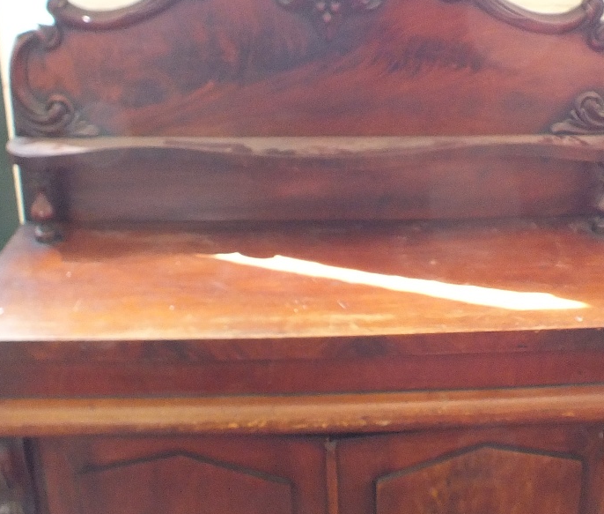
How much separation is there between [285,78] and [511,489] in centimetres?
80

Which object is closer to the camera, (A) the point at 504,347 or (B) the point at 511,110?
(A) the point at 504,347

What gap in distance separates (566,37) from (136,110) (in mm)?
781

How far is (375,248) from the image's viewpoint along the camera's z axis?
4.92 feet

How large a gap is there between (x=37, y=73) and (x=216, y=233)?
0.42 metres

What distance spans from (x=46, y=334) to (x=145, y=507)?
324 mm

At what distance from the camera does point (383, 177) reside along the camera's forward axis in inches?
63.5

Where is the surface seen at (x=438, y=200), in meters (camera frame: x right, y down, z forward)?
(0.26, -0.11, 1.63)

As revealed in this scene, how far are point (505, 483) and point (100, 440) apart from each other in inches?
24.5

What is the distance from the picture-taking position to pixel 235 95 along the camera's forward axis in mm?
1571

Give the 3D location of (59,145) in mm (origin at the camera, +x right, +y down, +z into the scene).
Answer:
(-423, -193, 1537)

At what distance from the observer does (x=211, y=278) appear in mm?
1370

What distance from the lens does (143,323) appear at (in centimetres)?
123

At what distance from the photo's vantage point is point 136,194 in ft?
5.30

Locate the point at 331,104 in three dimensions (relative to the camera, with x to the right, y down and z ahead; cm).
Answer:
(5, -27, 158)

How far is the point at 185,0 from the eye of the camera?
1.53m

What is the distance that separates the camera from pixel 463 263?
142 centimetres

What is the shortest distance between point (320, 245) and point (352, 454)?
0.39 meters

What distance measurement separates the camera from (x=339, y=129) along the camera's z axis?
5.22ft

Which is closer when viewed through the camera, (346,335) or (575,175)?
(346,335)

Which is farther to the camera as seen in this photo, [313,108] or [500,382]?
[313,108]
